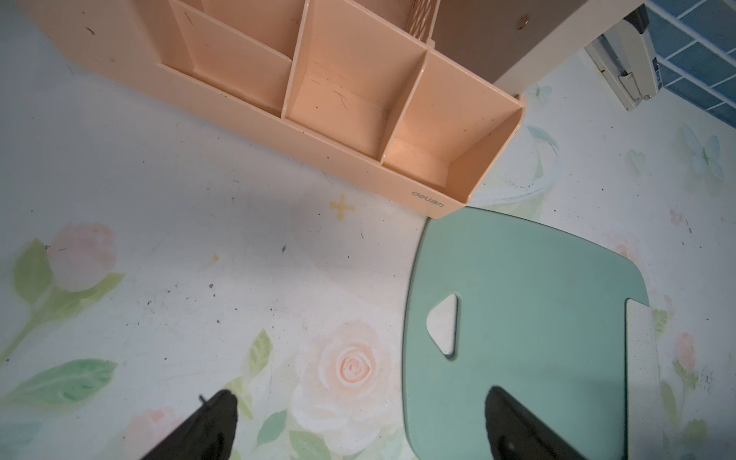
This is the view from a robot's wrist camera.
**Along the approach vector, what's the offset from the TCP to the pale green cutting board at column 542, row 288?**
7.0 inches

**For alignment with the pale green cutting board, would you move the gripper left or right?**
Right

